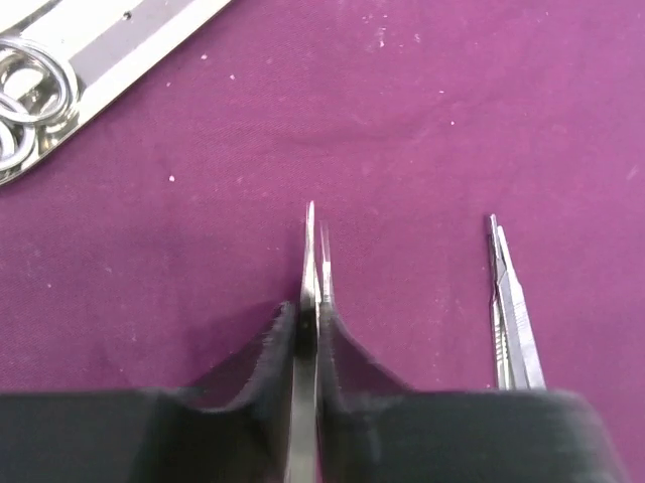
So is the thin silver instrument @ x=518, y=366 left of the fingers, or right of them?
Right.
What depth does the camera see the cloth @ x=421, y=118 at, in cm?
18.4 cm.
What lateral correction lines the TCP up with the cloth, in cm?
Right 5.2 cm.
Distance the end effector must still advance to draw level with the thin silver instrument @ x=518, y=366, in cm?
0.7 cm.
